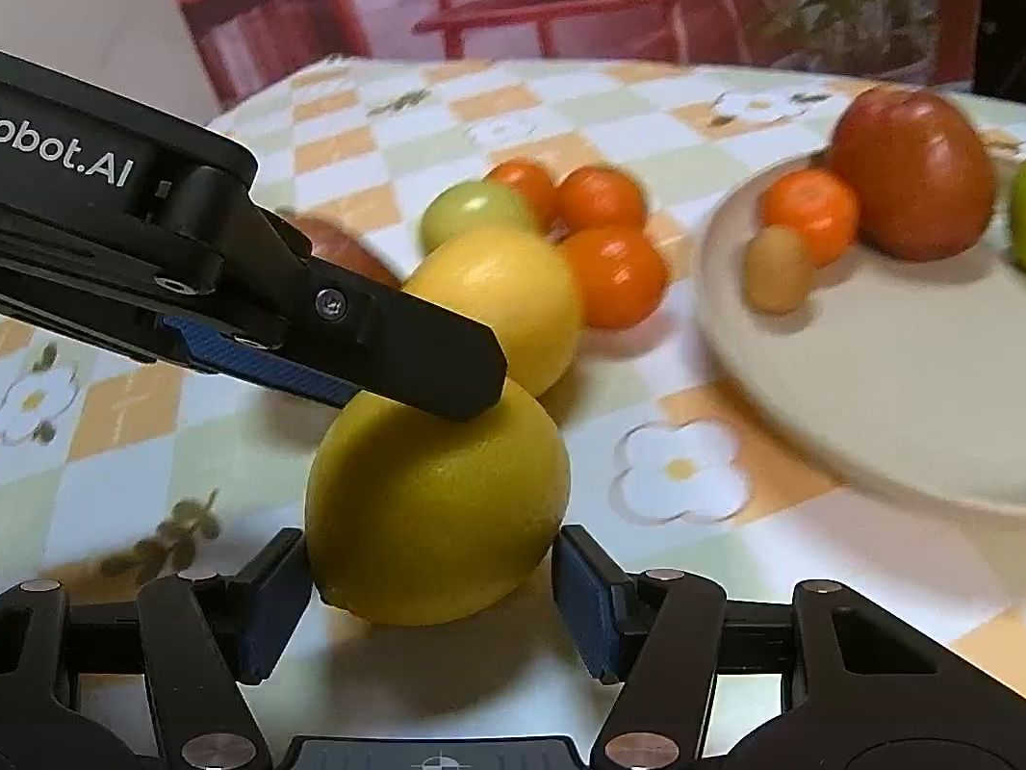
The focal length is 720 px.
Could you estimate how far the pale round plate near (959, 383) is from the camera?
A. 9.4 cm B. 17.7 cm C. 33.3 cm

B.

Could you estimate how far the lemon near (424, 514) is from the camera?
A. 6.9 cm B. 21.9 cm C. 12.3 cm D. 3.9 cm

C.

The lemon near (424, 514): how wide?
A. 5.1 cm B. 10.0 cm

A.

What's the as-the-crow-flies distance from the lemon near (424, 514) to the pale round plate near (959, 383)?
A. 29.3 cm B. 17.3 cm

B.

